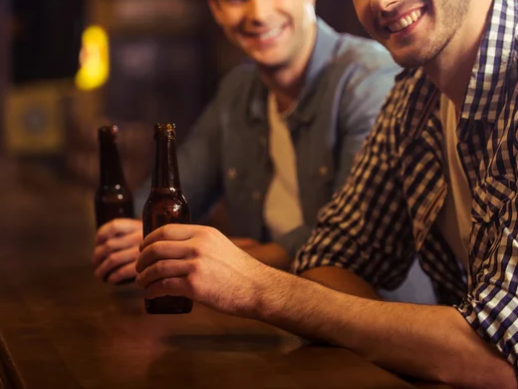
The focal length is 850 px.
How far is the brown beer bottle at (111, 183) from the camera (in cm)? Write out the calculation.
Edges: (106, 125), (112, 220)
Physical size ≈ 17.5 cm
Size in pixels = √((112 - 106)² + (220 - 125)²) = 95 px
Distance = focal length × physical size / size in pixels = 850 × 17.5 / 95 = 156.6 cm
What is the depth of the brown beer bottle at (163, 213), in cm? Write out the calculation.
Edges: (164, 123), (168, 313)
Physical size ≈ 27.8 cm
Size in pixels = √((168 - 164)² + (313 - 123)²) = 190 px
Distance = focal length × physical size / size in pixels = 850 × 27.8 / 190 = 124.4 cm
